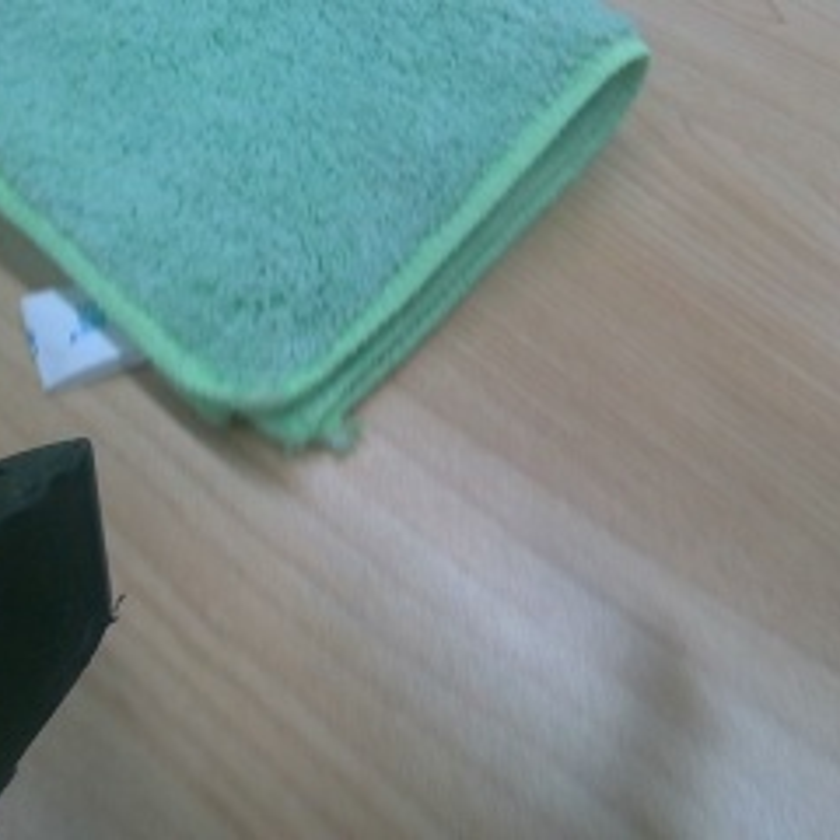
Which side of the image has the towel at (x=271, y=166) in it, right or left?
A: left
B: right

A

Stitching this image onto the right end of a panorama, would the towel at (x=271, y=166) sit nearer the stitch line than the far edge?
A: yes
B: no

A

